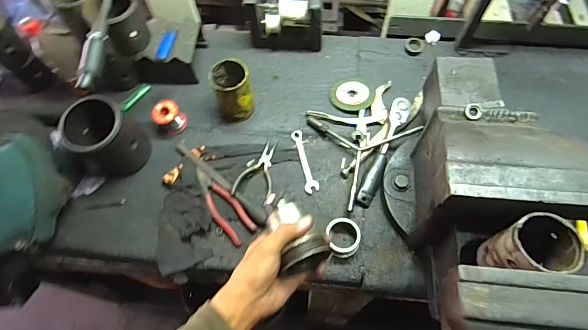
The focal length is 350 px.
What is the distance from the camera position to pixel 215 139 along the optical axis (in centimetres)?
75.3

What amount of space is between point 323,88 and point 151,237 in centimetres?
47.8

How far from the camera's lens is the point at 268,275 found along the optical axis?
41.2 centimetres

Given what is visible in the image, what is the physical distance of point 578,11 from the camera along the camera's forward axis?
3.366 ft

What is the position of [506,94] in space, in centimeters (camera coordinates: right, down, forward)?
(48.4, -16.0, 80.4)

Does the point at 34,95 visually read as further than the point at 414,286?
Yes

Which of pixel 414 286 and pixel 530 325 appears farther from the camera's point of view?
pixel 414 286

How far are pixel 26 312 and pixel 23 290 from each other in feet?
2.63

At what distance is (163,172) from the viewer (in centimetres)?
71.8

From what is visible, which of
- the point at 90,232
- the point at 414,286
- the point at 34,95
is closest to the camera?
the point at 414,286

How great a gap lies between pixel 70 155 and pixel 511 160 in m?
0.78

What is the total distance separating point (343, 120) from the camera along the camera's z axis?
0.76 metres

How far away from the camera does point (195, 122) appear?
0.78 meters

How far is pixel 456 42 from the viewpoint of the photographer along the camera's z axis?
32.71 inches

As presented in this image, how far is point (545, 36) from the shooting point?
84.2cm

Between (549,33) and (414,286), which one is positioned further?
(549,33)

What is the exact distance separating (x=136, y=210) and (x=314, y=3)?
1.799 feet

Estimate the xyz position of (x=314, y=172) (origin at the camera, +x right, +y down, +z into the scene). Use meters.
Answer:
(0.042, 0.015, 0.712)

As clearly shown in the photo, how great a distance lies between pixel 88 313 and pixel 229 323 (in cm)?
131.9

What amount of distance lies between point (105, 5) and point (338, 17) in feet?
2.29

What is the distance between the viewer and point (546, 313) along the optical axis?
0.34 metres

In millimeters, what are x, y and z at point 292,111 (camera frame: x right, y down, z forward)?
(-4, -119, 779)

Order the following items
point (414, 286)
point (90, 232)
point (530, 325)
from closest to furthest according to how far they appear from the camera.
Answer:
point (530, 325), point (414, 286), point (90, 232)
